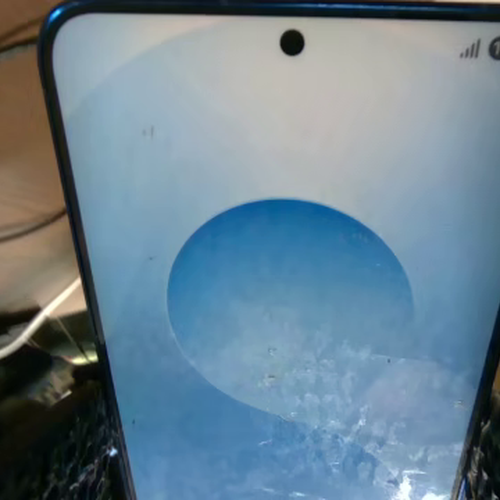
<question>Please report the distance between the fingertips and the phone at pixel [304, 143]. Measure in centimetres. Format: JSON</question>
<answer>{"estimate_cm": 6}</answer>
